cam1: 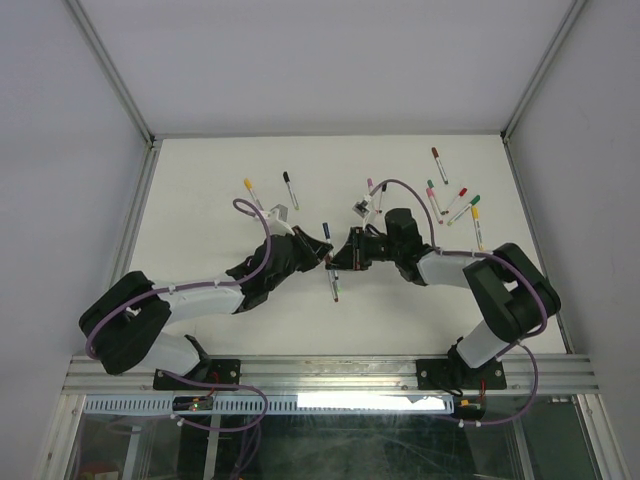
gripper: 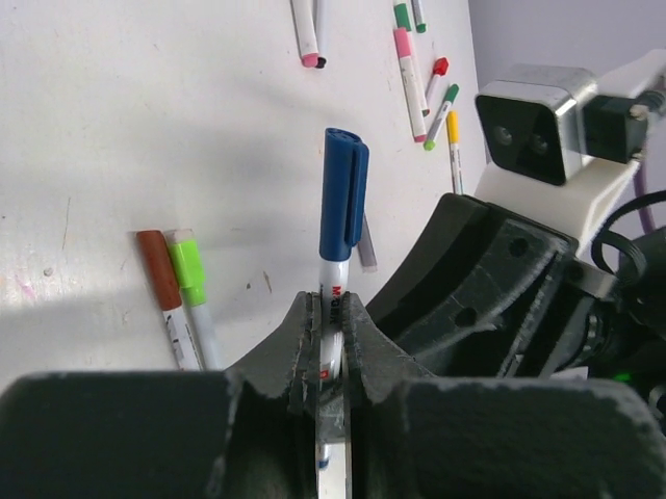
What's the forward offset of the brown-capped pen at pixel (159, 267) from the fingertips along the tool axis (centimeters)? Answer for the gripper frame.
Approx. 4.1 centimeters.
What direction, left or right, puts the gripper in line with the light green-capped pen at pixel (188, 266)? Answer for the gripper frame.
Left, no doubt.
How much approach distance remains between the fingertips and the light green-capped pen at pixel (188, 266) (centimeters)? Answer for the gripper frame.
About 4.9 centimeters, forward only.
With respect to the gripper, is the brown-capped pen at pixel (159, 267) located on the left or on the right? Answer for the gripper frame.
Left.
